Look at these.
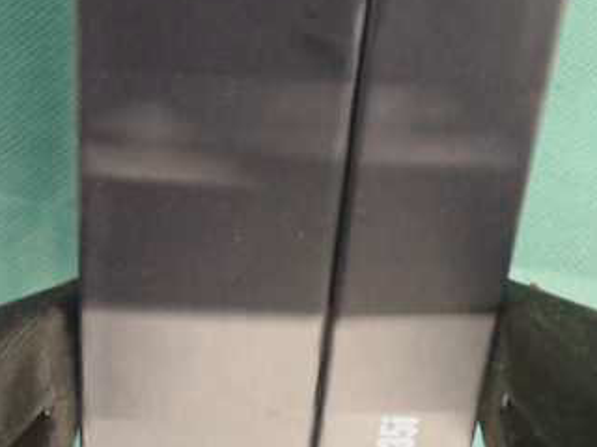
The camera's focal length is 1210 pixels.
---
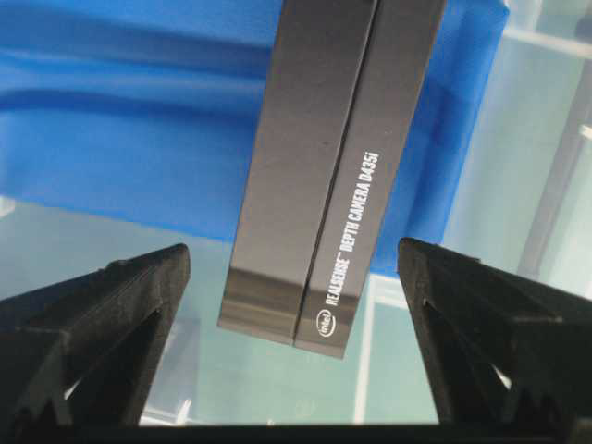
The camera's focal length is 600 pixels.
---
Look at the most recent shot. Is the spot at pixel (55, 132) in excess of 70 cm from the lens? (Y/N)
N.
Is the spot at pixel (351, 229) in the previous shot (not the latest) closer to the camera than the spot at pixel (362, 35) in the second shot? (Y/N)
Y.
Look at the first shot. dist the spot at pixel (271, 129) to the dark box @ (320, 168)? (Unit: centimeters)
Around 0.7 cm.
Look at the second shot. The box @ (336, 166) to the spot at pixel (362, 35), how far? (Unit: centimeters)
Around 4.5 cm.
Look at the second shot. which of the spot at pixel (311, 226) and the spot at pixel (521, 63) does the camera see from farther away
The spot at pixel (521, 63).
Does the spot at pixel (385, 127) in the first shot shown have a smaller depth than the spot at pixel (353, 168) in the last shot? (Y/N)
Y.
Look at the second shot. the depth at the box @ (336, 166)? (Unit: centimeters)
Around 21.4 cm.
